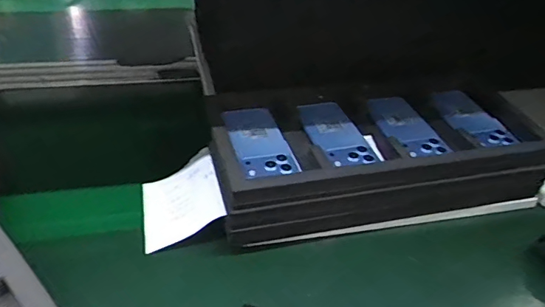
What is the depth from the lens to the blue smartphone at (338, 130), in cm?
64.4
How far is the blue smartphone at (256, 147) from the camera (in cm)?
63.6
